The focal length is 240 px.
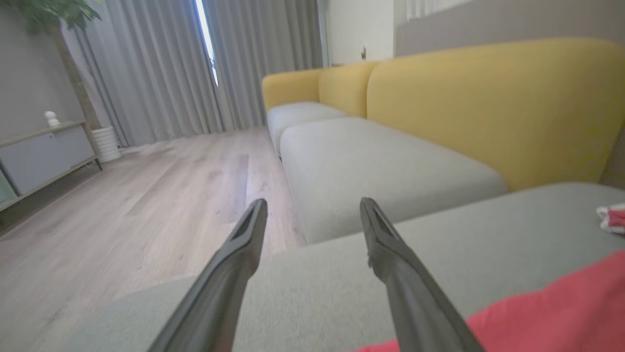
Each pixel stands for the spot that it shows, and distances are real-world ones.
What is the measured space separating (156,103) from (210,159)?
1633 mm

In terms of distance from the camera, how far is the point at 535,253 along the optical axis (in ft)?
1.073

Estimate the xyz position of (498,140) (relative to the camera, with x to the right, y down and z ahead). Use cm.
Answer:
(56.6, -13.9, 71.0)

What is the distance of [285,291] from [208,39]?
3524mm

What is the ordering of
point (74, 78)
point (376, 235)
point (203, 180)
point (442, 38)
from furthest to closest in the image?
point (74, 78) → point (203, 180) → point (442, 38) → point (376, 235)

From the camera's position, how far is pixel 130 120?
3.072 m

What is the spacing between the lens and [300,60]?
10.771ft

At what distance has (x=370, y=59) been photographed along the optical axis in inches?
79.21

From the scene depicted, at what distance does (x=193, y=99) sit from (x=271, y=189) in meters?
2.424

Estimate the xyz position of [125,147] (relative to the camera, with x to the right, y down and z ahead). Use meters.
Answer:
(-2.500, -0.516, 3.133)

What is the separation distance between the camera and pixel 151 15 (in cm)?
271.9

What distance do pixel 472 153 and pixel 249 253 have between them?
0.934 meters

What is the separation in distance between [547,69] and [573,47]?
75 millimetres

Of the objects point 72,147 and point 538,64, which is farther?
point 72,147

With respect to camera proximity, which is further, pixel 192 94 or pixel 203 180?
pixel 192 94

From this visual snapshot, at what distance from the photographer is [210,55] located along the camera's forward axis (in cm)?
302.0

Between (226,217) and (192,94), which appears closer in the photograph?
(226,217)

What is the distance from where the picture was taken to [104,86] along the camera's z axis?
286.5cm

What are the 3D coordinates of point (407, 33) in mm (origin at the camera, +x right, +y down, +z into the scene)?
(616, -987, 1508)

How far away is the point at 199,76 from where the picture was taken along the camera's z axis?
3.081 metres

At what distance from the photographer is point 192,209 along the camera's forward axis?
1.376 metres

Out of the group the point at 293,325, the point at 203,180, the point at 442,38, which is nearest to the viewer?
the point at 293,325

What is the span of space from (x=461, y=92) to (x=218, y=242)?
1131 mm
